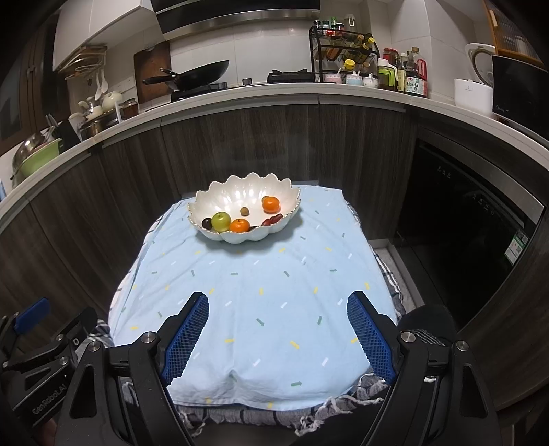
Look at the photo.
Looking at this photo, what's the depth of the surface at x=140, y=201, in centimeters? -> Estimated at 83.7 cm.
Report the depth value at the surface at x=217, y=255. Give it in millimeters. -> It's 455 mm away.
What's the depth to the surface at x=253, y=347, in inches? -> That's 11.3 in.
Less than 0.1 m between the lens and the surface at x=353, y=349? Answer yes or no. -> No
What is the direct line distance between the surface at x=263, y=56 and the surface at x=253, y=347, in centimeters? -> Just about 133.6 cm.
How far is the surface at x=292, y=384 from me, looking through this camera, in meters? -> Estimated at 0.238 m.
